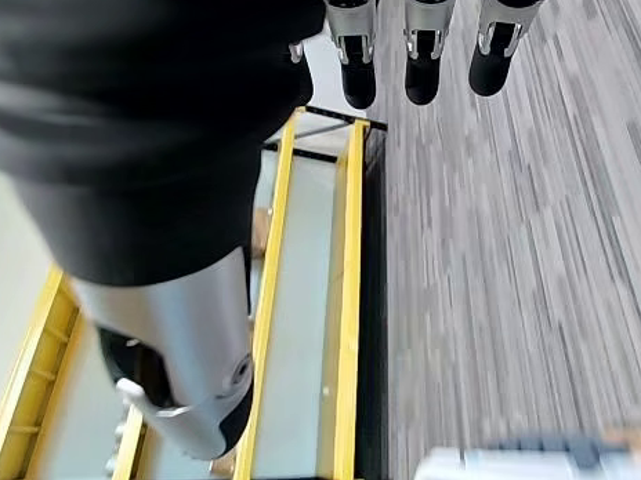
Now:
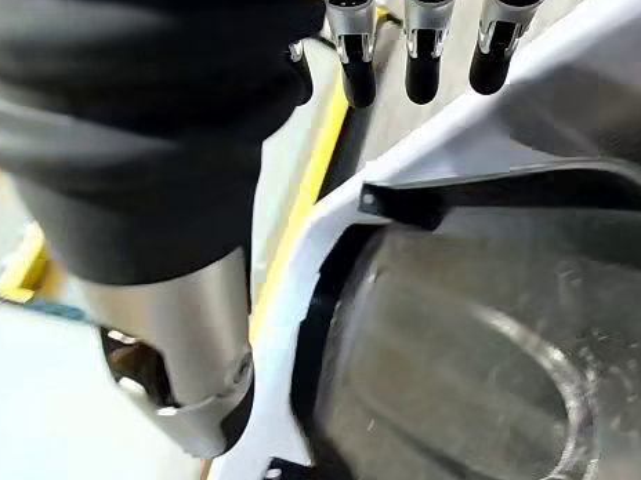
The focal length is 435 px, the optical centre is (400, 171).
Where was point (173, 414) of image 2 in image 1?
on the gripper
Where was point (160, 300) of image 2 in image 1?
on the gripper
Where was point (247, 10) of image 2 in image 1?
on the gripper
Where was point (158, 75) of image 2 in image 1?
on the gripper
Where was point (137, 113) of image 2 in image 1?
on the gripper
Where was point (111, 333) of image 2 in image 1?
on the gripper
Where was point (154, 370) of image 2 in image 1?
on the gripper
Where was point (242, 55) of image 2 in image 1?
on the gripper
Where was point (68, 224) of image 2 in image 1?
on the gripper
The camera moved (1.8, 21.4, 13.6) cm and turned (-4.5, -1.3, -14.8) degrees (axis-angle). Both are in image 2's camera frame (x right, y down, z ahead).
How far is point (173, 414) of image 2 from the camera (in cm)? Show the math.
Match in image 1: it moves with the camera, so can't triangulate
Estimated depth ≈ 9.6 cm
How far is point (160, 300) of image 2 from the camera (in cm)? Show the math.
Match in image 1: it moves with the camera, so can't triangulate
Estimated depth ≈ 7.5 cm
